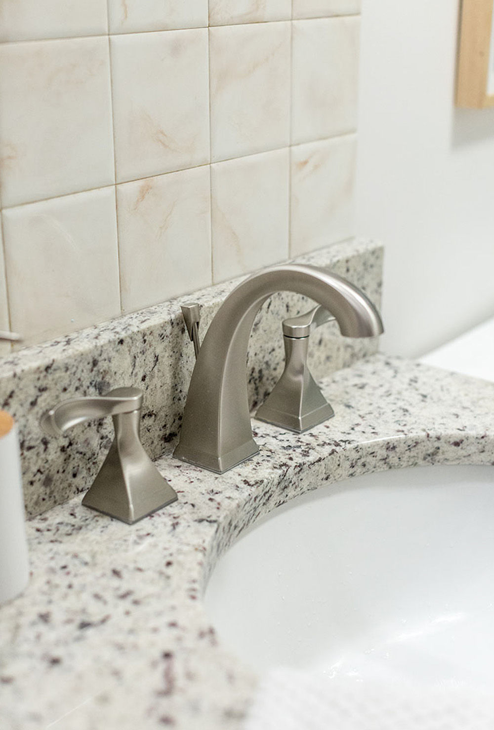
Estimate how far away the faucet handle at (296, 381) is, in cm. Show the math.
Opposite edges: (325, 309), (289, 430)
True size ≈ 14.5 cm
Size in the image = sqrt((325 - 289)^2 + (430 - 309)^2) = 126 px
Focal length ≈ 870 px
Distance = focal length * true size / size in the image = 870 * 14.5 / 126 = 100.1 cm
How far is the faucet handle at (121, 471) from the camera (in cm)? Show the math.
Opposite edges: (88, 397), (131, 524)
True size ≈ 12.4 cm
Size in the image = sqrt((131 - 88)^2 + (524 - 397)^2) = 134 px
Distance = focal length * true size / size in the image = 870 * 12.4 / 134 = 80.5 cm
